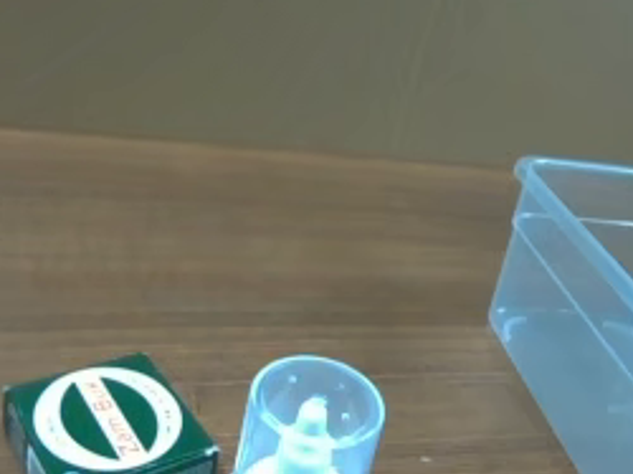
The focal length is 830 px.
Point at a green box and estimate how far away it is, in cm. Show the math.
Location: (117, 452)
Opposite edges: (23, 468), (185, 410)
Span in the image = √((185 - 23)² + (468 - 410)²) = 172 px
True span ≈ 6.4 cm
Distance = focal length × true span / span in the image = 830 × 6.4 / 172 = 30.9 cm
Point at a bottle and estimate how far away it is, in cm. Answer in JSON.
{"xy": [312, 419], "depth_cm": 17.7}
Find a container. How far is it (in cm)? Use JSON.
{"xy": [606, 338], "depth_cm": 37.0}
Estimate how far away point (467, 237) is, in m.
0.585
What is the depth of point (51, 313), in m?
0.413
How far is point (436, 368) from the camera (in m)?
0.439
